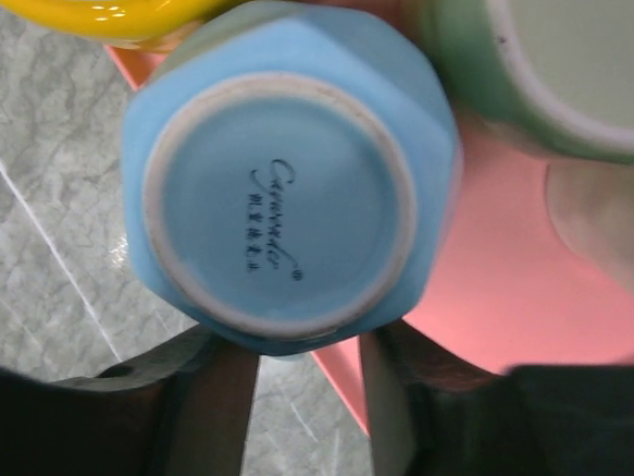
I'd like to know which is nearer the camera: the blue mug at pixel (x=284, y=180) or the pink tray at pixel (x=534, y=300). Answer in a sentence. Looking at the blue mug at pixel (x=284, y=180) and the pink tray at pixel (x=534, y=300), the camera sits closer to the blue mug.
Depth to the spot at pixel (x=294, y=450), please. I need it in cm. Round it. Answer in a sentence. The spot at pixel (x=294, y=450) lies at roughly 24 cm from the camera.
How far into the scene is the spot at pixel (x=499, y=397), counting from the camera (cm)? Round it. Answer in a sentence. The spot at pixel (x=499, y=397) lies at roughly 3 cm from the camera.
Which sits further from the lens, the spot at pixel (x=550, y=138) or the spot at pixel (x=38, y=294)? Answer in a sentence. Measured from the camera, the farther of the spot at pixel (x=38, y=294) and the spot at pixel (x=550, y=138) is the spot at pixel (x=38, y=294).
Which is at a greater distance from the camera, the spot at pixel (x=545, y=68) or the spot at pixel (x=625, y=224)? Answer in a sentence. Of the spot at pixel (x=545, y=68) and the spot at pixel (x=625, y=224), the one farther from the camera is the spot at pixel (x=625, y=224).
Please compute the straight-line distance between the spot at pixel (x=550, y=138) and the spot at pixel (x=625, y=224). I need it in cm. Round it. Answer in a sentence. The Euclidean distance from the spot at pixel (x=550, y=138) to the spot at pixel (x=625, y=224) measures 6 cm.
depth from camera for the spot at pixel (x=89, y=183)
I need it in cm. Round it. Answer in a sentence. The distance between the lens and the spot at pixel (x=89, y=183) is 19 cm.
